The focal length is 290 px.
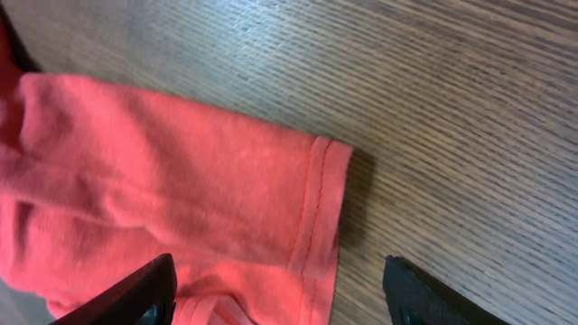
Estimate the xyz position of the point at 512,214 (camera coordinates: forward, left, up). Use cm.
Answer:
(10.0, -7.8, -1.8)

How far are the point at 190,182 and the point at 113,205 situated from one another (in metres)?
0.046

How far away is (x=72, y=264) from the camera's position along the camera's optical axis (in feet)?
0.525

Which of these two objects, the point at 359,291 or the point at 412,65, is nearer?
the point at 412,65

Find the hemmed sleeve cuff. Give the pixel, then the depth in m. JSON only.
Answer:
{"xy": [317, 212], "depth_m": 0.118}

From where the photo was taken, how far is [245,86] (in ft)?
0.410

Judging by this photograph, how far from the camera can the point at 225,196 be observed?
132 millimetres

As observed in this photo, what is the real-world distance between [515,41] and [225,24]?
10.3cm

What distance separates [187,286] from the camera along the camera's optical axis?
14.8 cm

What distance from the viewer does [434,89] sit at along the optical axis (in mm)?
100

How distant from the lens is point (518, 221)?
0.100 meters

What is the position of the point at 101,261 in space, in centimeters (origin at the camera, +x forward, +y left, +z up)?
(15.9, 10.1, -5.4)

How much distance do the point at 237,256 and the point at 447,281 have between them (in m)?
0.087

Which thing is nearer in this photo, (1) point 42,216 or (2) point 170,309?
(2) point 170,309

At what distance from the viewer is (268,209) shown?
0.126 metres

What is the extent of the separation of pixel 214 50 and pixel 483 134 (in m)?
0.109

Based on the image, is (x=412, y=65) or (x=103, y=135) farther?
(x=103, y=135)

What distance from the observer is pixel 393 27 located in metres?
0.100
